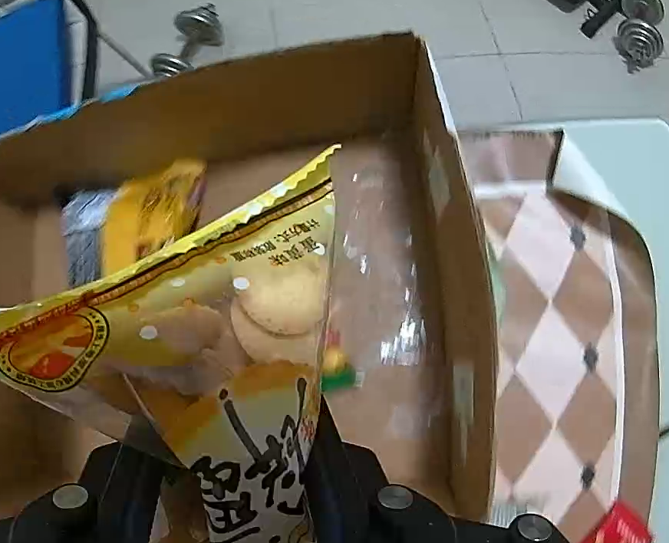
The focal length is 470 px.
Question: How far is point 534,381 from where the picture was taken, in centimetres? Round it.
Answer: 30 centimetres

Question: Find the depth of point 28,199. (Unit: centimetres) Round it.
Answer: 33 centimetres

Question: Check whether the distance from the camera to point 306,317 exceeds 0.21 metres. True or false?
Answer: False

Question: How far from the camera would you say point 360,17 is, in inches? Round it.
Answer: 46 inches

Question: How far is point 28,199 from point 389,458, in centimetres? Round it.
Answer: 34 centimetres

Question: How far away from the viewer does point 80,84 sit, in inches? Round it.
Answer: 29 inches

